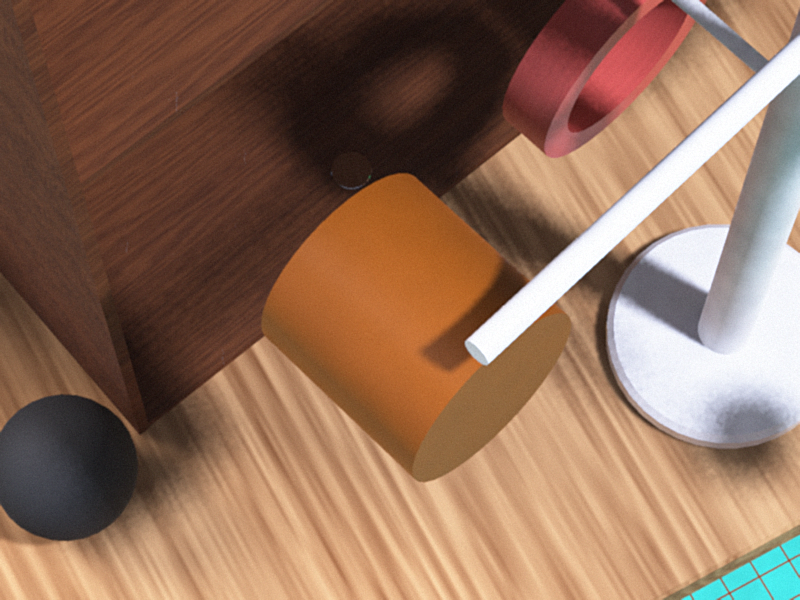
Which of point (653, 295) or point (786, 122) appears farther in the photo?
point (653, 295)

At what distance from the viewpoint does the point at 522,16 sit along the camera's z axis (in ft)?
4.225

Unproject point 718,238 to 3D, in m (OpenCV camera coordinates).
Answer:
(0.153, -0.029, 1.237)

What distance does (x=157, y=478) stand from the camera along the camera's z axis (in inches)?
47.55

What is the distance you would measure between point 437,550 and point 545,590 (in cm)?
5.3

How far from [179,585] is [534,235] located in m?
0.241

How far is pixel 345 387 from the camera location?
912mm

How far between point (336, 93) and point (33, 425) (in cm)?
23.9

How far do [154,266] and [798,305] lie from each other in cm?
30.8

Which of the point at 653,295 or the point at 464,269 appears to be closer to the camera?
the point at 464,269

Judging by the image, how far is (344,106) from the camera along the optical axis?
1.270m

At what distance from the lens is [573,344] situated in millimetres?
1232

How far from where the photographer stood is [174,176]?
1.256m

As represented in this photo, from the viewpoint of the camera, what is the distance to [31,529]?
1159 mm

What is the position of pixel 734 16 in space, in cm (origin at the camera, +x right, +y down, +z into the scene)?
(16.8, -14.2, 129.5)

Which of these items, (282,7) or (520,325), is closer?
(520,325)

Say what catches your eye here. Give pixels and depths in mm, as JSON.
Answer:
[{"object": "ball", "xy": [66, 467], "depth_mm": 1142}]

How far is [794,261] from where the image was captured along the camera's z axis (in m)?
1.233
